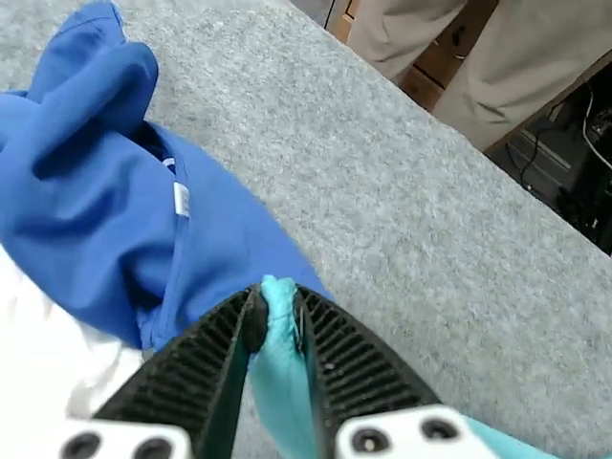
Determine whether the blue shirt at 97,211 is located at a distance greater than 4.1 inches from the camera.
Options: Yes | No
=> Yes
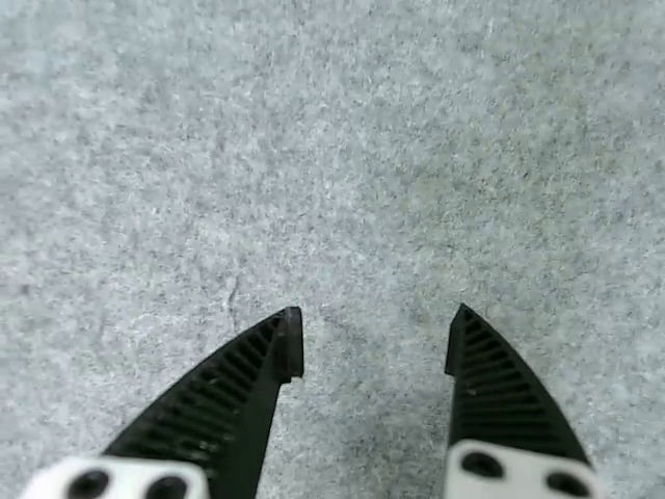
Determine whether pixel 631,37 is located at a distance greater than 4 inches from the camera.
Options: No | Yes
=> Yes
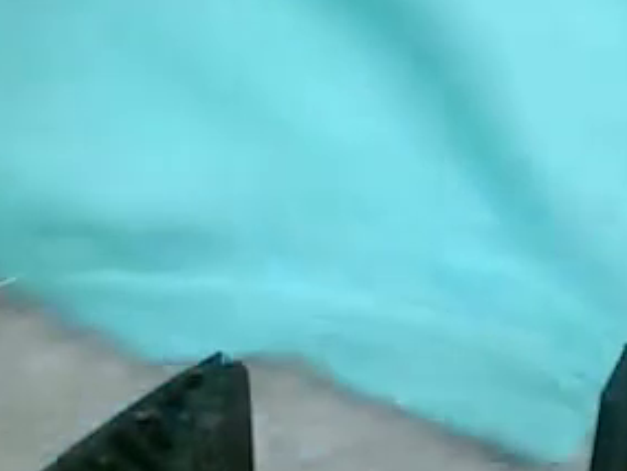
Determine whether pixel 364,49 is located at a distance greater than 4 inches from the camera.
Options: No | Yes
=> Yes
